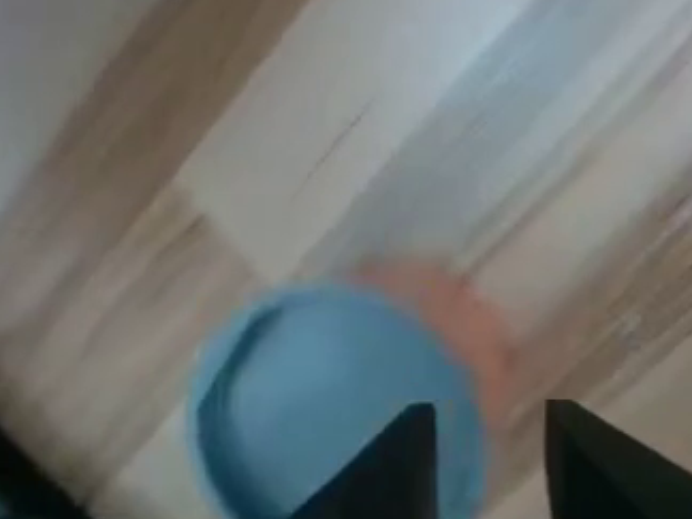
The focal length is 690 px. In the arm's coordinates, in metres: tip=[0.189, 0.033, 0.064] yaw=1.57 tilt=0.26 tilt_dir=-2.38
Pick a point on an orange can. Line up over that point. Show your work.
Orange can: pixel (344, 417)
Where the gripper would land: (516, 339)
Gap right in the image ≈ -0.029 m
Gap up in the image ≈ -0.005 m
Image right, in the arm's axes = (cos(yaw), sin(yaw)) = (cos(1.57), sin(1.57)) = (0.001, 1.000)
Image up, in the arm's axes = (-sin(yaw), cos(yaw)) = (-1.000, 0.001)
Move = gap right × image right + gap up × image up = -0.029 × (0.001, 1.000) + (-0.005) × (-1.000, 0.001) = (0.005, -0.029) m
Goal = tip + move = (0.189, 0.033) + (0.005, -0.029) = (0.194, 0.004) m
Length of the move = √(0.005² + (-0.029)²) = 0.029 m
Lined up before moving (within 0.02 m)? 0.029 ≥ 0.02, so no
